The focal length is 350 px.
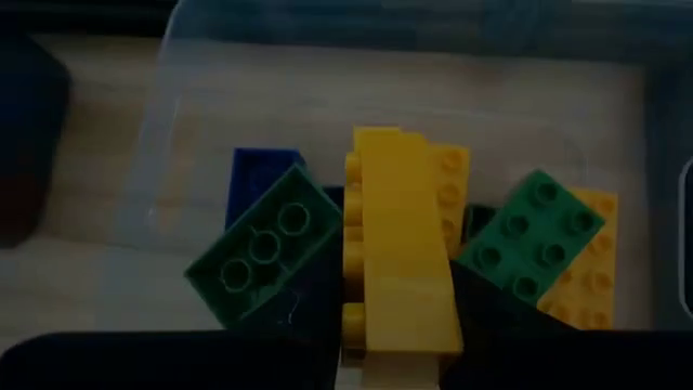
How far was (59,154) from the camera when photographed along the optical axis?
210 mm

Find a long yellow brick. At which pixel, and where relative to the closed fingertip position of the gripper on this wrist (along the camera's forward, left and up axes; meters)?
(395, 238), offset (-0.023, -0.001, 0.008)

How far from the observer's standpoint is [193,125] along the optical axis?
20.4cm

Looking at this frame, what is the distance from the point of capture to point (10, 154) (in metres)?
0.18

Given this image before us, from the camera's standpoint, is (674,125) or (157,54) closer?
(674,125)

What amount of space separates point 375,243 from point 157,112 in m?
0.18

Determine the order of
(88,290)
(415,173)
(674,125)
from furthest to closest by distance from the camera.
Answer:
(88,290), (674,125), (415,173)

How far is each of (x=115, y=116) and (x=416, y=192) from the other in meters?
0.20

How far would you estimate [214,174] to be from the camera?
19.7 cm

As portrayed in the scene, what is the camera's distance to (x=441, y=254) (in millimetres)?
82

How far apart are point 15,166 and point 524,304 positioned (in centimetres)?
24.9

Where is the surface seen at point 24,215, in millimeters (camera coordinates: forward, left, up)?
(196, 183, -10)

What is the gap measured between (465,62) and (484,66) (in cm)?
1.1

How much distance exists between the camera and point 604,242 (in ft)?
0.47

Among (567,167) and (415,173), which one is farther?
(567,167)

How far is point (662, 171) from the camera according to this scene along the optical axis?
0.534ft

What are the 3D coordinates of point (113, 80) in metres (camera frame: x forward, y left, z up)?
(0.214, 0.145, 0.071)

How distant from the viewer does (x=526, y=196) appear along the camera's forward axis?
13.0 centimetres
